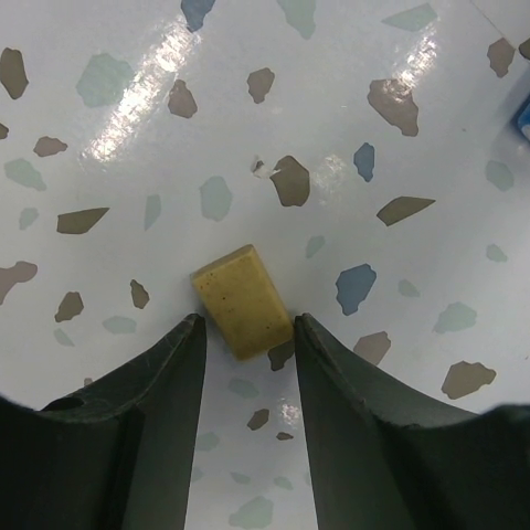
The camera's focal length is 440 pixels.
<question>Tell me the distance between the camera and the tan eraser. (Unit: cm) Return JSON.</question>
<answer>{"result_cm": 13.8}</answer>
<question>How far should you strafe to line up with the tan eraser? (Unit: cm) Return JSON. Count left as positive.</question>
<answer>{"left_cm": 0.2}</answer>
